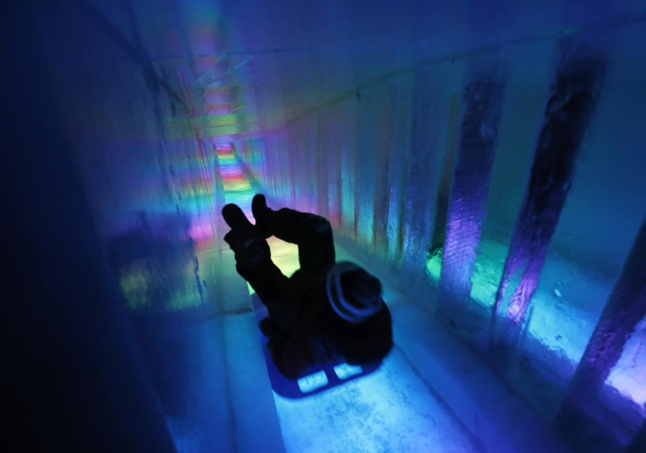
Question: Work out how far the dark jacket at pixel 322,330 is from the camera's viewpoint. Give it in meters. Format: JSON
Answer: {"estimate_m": 1.35}

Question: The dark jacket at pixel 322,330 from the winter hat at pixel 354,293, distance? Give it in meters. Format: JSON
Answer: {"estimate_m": 0.25}

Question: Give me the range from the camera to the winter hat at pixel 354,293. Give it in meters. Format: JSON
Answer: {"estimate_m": 1.22}

